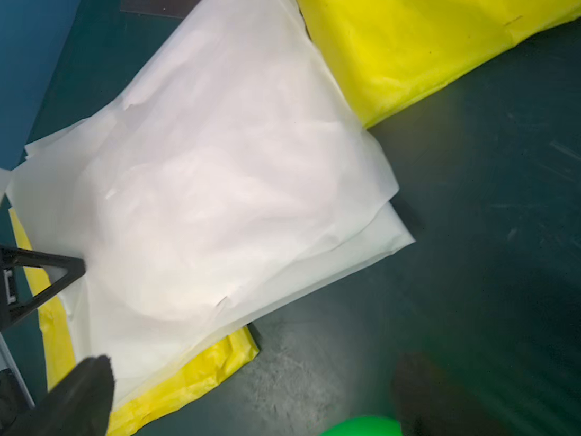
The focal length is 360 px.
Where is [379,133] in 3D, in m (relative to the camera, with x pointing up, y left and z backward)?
(0.060, -0.064, -0.274)

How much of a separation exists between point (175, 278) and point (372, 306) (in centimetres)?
15.7

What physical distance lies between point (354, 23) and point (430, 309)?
0.19 meters

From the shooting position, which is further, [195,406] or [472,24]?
[195,406]

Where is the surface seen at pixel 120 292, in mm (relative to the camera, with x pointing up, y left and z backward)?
(-63, 156, -312)

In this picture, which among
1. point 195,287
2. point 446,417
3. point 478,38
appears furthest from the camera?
point 195,287

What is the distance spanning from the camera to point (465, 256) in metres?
0.25

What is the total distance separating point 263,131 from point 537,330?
0.677ft

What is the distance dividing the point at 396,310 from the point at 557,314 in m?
0.09

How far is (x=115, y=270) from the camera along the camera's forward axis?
1.033ft

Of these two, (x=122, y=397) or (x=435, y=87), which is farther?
(x=122, y=397)

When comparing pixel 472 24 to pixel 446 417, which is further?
pixel 472 24

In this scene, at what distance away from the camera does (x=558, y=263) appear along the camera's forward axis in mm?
233

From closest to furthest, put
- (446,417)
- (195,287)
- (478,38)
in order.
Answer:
(446,417) < (478,38) < (195,287)

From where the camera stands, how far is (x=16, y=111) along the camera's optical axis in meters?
0.47

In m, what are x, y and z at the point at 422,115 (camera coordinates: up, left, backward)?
(0.069, -0.092, -0.265)

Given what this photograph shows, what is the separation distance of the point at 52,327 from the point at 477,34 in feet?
1.51

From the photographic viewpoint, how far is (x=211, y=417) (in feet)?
1.05

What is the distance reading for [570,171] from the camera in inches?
9.16

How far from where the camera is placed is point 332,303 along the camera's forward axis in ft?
0.93

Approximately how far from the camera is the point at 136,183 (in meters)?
0.32

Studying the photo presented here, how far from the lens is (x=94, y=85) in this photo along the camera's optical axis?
0.43 m

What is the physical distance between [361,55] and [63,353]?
1.285 feet
